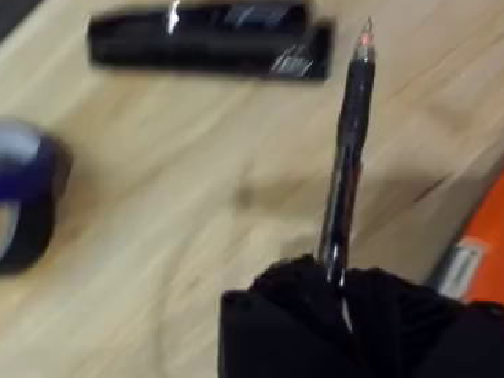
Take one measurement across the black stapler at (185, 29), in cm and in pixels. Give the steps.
Real size ≈ 17.3 cm
Edges: (90, 23), (331, 40)
Size in pixels = √((331 - 90)² + (40 - 23)²) = 242 px
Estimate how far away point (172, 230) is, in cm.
37.9
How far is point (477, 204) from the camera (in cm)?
33.0
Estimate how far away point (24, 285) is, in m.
0.406
